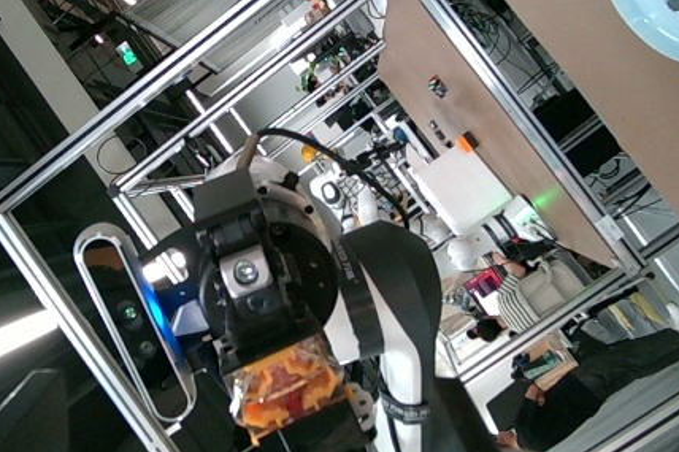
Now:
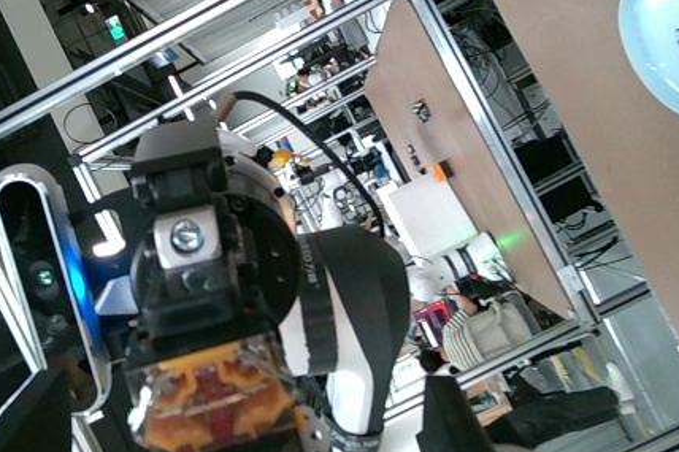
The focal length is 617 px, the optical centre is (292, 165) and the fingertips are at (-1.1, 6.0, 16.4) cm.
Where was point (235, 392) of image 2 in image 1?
[299, 379]
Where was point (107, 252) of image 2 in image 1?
[172, 282]
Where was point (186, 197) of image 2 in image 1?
[239, 241]
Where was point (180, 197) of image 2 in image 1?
[234, 242]
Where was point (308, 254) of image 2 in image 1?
[343, 254]
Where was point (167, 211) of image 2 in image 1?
[227, 254]
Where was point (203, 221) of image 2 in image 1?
[256, 258]
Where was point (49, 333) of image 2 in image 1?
[142, 358]
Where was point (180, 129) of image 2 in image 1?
[224, 184]
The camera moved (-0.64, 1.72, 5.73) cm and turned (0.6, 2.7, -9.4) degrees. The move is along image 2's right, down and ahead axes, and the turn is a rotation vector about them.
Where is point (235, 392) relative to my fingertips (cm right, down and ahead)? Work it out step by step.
Same point in image 1: (299, 379)
Lens distortion: small
Without the rotation = (299, 379) rotated by (-0.6, -2.7, 9.4) degrees = (234, 383)
Disparity in y = 383 - 392 = -9 px, too small to triangulate
Depth by eye ≈ 13.4 cm
Right of the camera = (x - centre x) · depth / focal length = (235 - 292) · 13.4 / 617 = -1.2 cm
Down from the camera = (y - centre y) · depth / focal length = (392 - 165) · 13.4 / 617 = 4.9 cm
Offset = (right, down, depth) - fingertips = (-1.2, 4.9, 13.4) - (-1.1, 6.0, 16.4) = (-0.1, -1.1, -3.0) cm
Would closing now pinch that exact spot? maybe
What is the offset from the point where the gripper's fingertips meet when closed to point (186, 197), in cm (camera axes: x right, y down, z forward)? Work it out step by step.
Same point in image 1: (239, 241)
Lens distortion: small
Without the rotation = (239, 241) rotated by (-0.6, -2.7, 9.4) degrees = (197, 236)
Disparity in y = 236 - 197 = 39 px
Pixels from centre = 236 - 165 = 71 px
Depth = (focal length · move down - pixels from centre · move ahead) / disparity = (617 · 1.72 - 71 · 5.73) / 39 = (1061.24 - 406.83) / 39 = 654.41 / 39 = 16.8 cm
Right of the camera = (x - centre x) · depth / focal length = (186 - 292) · 16.8 / 617 = -2.9 cm
Down from the camera = (y - centre y) · depth / focal length = (197 - 165) · 16.8 / 617 = 0.9 cm
Offset = (right, down, depth) - fingertips = (-2.9, 0.9, 16.8) - (-1.1, 6.0, 16.4) = (-1.8, -5.1, 0.4) cm
Would closing now pinch that exact spot? no
